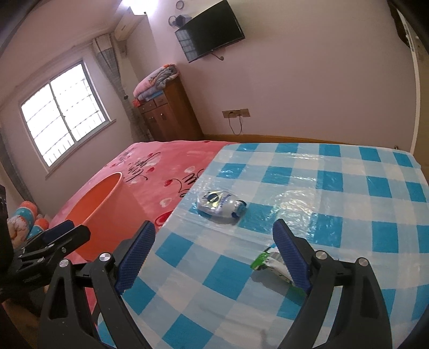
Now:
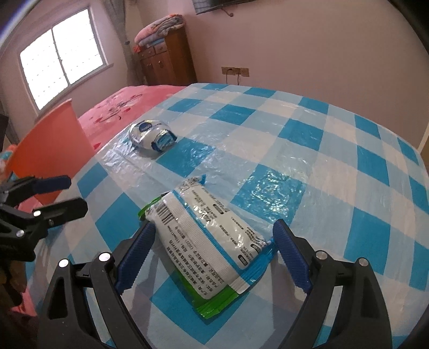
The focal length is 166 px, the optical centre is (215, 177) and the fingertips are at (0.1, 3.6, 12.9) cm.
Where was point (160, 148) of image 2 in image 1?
[238, 215]
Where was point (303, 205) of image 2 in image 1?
[343, 231]
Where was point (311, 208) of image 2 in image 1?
[348, 231]
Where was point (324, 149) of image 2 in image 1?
[346, 189]
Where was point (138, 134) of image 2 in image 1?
[210, 205]
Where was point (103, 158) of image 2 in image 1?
[177, 228]
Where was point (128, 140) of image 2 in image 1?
[196, 210]
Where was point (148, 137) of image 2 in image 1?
[225, 208]
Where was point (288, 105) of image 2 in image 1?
[312, 157]
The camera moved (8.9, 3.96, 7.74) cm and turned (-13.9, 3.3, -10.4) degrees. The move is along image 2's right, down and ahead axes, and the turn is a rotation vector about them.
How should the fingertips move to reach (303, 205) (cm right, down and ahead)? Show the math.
In image 1: (343, 231)
Lens distortion: too large to triangulate
Depth ≈ 13.2 cm
Right of the camera ≈ 7.8 cm
Down from the camera ≈ 2.5 cm
Offset = (right, down, depth) - fingertips = (7.8, 2.5, 13.2) - (0.1, 3.6, 12.9) = (7.7, -1.1, 0.3) cm
If I closed now, would that point be between the fingertips? no
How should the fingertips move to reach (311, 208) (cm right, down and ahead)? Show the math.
In image 1: (348, 231)
Lens distortion: too large to triangulate
Depth ≈ 12.8 cm
Right of the camera ≈ 8.5 cm
Down from the camera ≈ 2.7 cm
Offset = (right, down, depth) - fingertips = (8.5, 2.7, 12.8) - (0.1, 3.6, 12.9) = (8.4, -0.9, -0.1) cm
If I closed now, would that point be between the fingertips? no
